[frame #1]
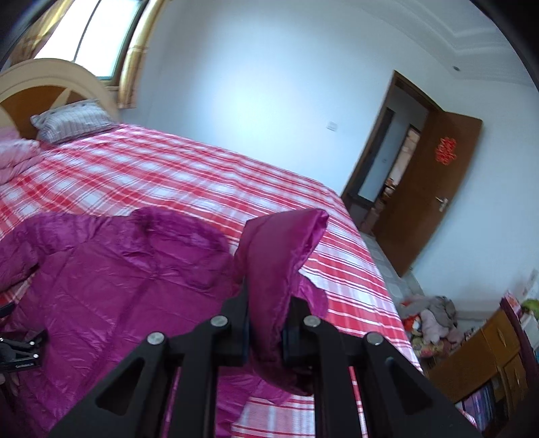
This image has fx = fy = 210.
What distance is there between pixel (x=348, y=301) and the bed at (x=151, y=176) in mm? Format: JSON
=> {"result_mm": 708}
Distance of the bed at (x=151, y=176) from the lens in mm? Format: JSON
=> {"result_mm": 622}
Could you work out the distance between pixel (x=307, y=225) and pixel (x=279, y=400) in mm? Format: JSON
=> {"result_mm": 256}
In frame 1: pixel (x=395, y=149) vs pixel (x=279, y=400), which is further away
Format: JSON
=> {"result": "pixel (x=395, y=149)"}
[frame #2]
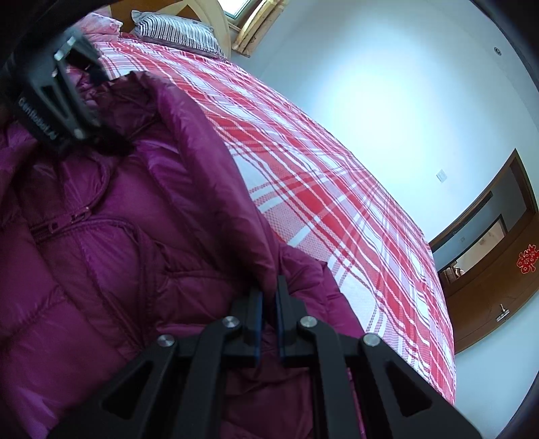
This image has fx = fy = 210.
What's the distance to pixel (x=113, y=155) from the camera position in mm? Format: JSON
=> {"result_mm": 103}
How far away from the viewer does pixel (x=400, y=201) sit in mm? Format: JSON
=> {"result_mm": 1586}
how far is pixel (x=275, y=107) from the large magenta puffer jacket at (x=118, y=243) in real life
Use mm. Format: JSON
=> {"result_mm": 607}
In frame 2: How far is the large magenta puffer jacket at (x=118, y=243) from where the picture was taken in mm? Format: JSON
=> {"result_mm": 80}
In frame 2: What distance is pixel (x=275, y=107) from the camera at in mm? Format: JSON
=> {"result_mm": 543}
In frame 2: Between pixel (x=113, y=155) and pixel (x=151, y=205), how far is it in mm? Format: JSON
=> {"result_mm": 51}
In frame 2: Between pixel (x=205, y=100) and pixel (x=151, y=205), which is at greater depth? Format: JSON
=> {"result": "pixel (x=205, y=100)"}
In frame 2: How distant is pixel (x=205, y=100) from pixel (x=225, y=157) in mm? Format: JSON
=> {"result_mm": 264}
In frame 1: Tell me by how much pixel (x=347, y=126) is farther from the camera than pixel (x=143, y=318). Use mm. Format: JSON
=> {"result_mm": 1612}
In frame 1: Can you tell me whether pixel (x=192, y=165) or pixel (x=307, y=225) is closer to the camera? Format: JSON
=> {"result": "pixel (x=307, y=225)"}
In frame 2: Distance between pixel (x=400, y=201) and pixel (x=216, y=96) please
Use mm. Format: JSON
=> {"result_mm": 1843}
